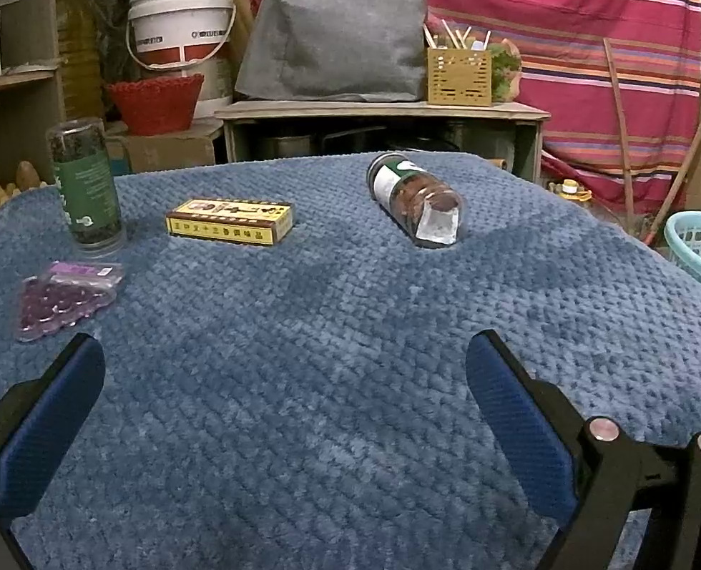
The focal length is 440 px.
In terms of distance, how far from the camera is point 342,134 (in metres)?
1.06

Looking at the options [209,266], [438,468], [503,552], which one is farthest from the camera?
[209,266]

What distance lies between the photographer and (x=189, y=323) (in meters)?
0.29

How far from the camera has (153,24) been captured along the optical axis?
0.92 meters

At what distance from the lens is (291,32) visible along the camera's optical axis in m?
0.94

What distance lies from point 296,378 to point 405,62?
0.90 metres

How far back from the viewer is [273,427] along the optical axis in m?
0.21

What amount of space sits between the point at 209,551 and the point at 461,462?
0.12 metres

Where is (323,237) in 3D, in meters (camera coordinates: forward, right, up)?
(0.414, -0.025, 0.044)

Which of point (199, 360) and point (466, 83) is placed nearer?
point (199, 360)

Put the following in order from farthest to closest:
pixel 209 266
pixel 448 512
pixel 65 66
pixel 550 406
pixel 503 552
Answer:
pixel 65 66 > pixel 209 266 > pixel 448 512 > pixel 503 552 > pixel 550 406

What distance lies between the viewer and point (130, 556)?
5.48 inches

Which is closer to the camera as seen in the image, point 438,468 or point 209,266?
point 438,468

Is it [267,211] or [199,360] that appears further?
[267,211]

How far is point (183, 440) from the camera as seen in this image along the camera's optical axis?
200 millimetres

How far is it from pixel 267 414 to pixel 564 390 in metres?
0.16

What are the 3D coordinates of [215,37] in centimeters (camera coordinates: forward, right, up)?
(99.3, -34.4, 64.8)

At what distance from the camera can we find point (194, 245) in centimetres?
40.6

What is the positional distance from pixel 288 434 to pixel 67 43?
1.07 meters

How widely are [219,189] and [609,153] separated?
4.735 ft

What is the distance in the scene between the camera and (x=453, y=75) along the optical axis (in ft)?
2.98

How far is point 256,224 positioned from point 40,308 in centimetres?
20.6

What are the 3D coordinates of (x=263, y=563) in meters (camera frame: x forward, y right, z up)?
(0.146, -0.028, -0.111)
